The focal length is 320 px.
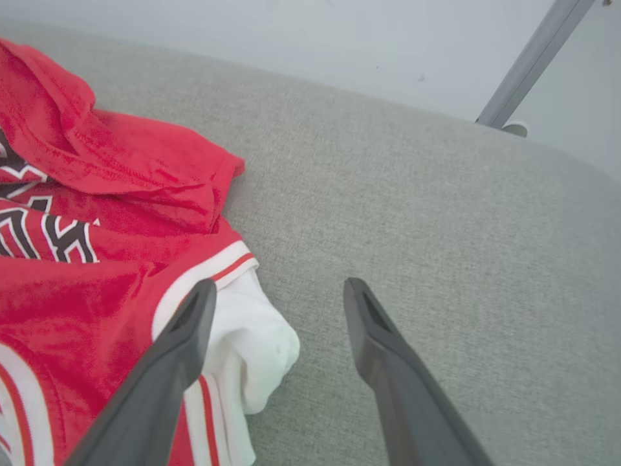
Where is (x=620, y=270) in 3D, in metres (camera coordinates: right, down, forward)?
(0.241, 0.029, 0.269)

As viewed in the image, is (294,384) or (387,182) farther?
(387,182)

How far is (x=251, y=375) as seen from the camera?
13.8 centimetres

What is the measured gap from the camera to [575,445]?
184mm

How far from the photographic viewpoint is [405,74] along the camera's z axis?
0.48m

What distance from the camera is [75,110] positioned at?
189 millimetres

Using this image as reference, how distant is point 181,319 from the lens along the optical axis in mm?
87

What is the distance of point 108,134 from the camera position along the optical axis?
0.631 feet

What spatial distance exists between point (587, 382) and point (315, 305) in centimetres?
17.0

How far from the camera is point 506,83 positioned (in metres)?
0.49

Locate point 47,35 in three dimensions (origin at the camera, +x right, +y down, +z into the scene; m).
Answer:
(-0.292, -0.221, 0.317)

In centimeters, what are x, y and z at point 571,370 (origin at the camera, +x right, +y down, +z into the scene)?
(15.8, 8.3, 20.8)

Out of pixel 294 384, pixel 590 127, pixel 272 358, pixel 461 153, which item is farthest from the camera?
pixel 590 127

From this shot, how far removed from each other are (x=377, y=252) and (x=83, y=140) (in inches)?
7.96

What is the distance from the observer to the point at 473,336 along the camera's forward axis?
206mm

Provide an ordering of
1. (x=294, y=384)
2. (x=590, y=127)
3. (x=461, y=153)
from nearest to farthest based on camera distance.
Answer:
(x=294, y=384), (x=461, y=153), (x=590, y=127)

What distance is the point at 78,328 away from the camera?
14.7 cm

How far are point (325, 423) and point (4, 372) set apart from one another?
0.516 feet

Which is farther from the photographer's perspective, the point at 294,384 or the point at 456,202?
the point at 456,202

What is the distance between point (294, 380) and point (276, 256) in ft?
0.24

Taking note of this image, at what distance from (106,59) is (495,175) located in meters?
0.39

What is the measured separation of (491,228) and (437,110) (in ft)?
1.04
